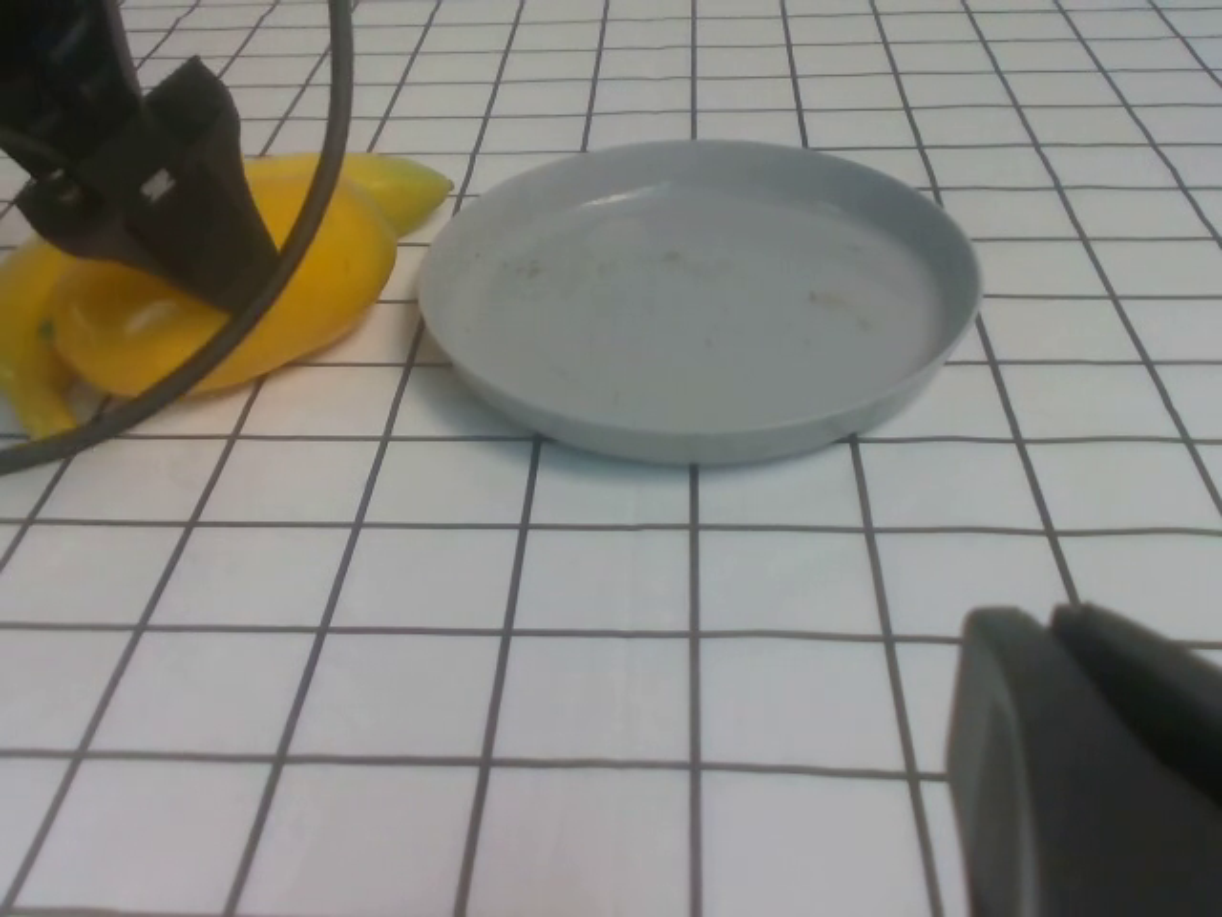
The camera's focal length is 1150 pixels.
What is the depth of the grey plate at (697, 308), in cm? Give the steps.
Actual size ≈ 18.9 cm
Edge pixels: (419, 302), (978, 302)
Size in the image = 978 − 419 = 559 px
Depth = focal length × actual size ÷ size in the image = 1150 × 18.9 ÷ 559 = 38.9 cm
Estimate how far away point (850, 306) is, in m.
0.412
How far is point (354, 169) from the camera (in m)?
0.447
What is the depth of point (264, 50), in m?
0.645
